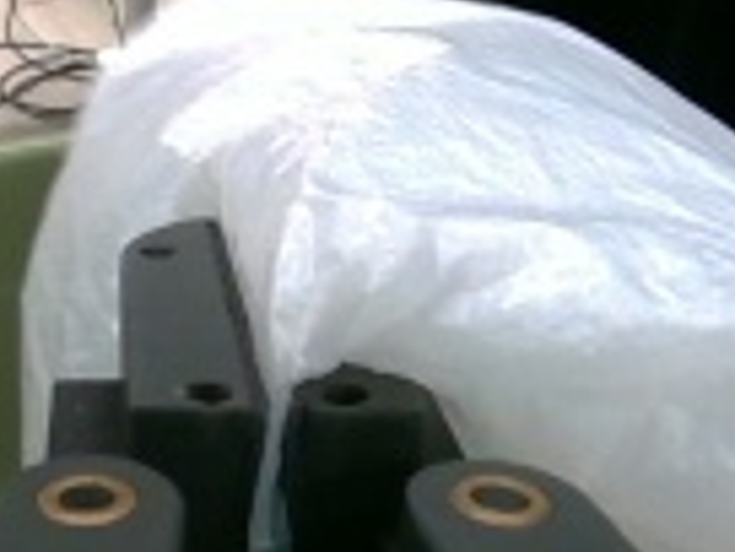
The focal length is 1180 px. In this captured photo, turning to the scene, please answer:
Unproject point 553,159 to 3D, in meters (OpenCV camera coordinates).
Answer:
(0.017, -0.011, 0.121)

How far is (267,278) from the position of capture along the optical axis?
0.10 m

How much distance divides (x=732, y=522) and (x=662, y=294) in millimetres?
19

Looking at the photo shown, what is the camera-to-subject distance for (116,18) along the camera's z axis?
2498 millimetres

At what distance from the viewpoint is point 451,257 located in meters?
0.10

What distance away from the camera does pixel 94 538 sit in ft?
0.22

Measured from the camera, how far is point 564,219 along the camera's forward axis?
0.11 m

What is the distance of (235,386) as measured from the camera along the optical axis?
86mm

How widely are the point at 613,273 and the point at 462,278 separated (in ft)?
0.04

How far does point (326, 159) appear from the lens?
115 millimetres

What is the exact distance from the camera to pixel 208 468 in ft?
0.28

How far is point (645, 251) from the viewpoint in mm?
105

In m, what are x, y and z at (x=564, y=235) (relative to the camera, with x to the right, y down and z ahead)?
(0.016, -0.003, 0.105)

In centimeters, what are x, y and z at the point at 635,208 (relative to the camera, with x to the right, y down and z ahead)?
(2.4, -0.6, 11.3)
